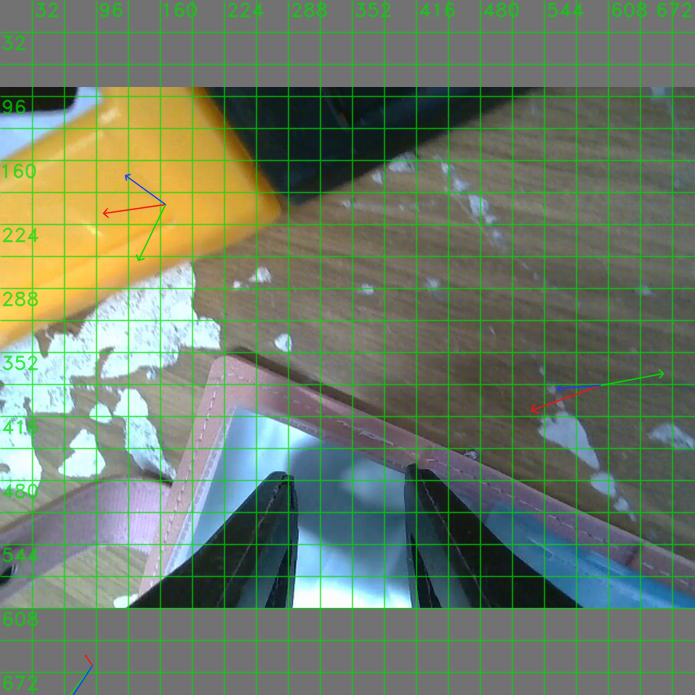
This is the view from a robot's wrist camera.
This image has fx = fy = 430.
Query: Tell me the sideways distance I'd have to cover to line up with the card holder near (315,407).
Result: Left by 0.009 m
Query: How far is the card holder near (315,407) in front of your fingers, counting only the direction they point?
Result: 0.016 m
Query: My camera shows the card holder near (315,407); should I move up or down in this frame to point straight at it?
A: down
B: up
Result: B
